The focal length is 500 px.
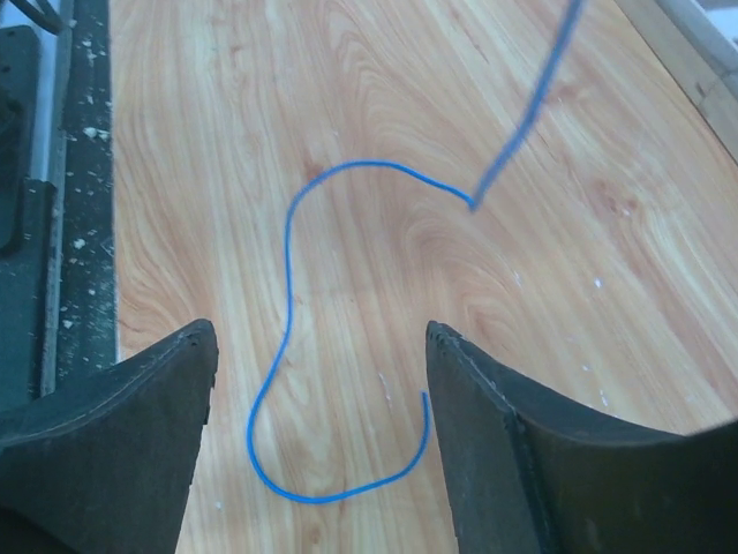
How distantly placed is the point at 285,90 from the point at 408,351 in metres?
0.194

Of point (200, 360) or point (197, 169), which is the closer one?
point (200, 360)

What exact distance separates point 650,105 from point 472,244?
162mm

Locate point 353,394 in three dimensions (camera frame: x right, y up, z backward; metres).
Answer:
(-0.007, -0.052, -0.221)

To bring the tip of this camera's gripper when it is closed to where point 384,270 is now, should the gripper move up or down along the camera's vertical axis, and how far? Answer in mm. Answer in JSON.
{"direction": "up", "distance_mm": 20}

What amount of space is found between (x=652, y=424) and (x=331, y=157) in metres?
0.209

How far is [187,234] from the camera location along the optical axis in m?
0.262

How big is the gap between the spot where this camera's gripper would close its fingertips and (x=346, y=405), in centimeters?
8.0

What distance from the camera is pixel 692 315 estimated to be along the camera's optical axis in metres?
0.245

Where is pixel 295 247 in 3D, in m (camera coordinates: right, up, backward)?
(-0.039, 0.015, -0.259)

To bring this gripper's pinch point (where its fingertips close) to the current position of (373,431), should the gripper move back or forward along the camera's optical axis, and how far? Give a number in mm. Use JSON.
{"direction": "forward", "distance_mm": 64}

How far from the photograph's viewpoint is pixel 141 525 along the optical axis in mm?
87

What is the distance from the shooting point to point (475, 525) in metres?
0.097

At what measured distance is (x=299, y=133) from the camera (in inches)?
11.85

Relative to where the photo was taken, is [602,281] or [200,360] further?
[602,281]

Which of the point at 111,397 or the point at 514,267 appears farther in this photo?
the point at 514,267

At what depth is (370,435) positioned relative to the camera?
0.696 ft

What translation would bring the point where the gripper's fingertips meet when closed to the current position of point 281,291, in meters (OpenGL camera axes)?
(-0.029, 0.010, -0.097)

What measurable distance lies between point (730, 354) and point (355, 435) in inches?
6.92

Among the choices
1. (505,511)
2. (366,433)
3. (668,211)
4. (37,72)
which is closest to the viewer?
(505,511)

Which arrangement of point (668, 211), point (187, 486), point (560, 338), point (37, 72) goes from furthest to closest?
1. point (37, 72)
2. point (668, 211)
3. point (560, 338)
4. point (187, 486)

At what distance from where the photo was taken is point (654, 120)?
31.2 cm

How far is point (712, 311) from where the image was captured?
0.809 ft

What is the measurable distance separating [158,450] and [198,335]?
0.035 metres

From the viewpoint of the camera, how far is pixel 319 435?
21.1cm

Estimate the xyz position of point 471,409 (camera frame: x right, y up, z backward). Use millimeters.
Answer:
(20, -26, -99)

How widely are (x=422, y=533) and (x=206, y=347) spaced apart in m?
0.122
